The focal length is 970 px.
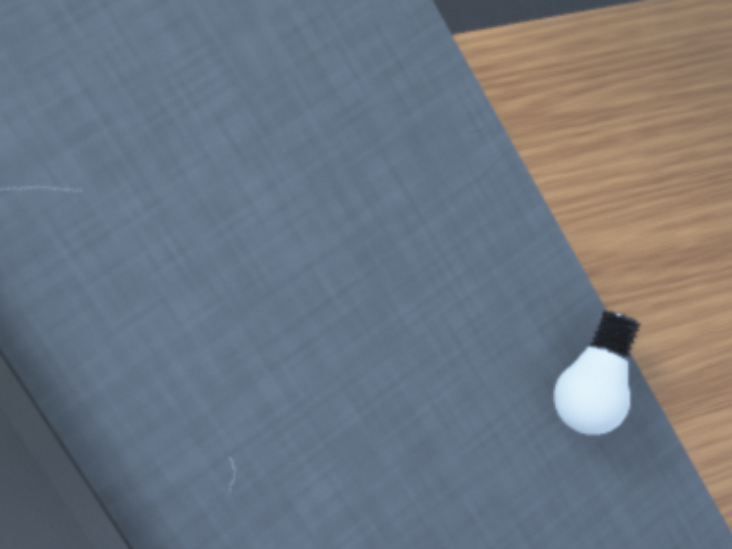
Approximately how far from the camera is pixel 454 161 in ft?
0.933

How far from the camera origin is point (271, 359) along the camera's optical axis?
267 mm

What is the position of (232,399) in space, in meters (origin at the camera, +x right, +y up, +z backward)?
(-0.036, -0.034, -0.263)

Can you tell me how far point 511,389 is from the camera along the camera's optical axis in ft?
0.958

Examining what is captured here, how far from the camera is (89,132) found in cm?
24.9

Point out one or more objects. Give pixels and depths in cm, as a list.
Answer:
- bulb [599, 379]: 28.0 cm

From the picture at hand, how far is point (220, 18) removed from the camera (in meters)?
0.260

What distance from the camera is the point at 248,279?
0.264 meters

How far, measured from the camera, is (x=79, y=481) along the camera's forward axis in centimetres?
23.4

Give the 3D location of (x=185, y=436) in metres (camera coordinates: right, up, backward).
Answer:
(-0.048, -0.043, -0.259)

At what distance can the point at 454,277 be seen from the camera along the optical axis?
0.285m
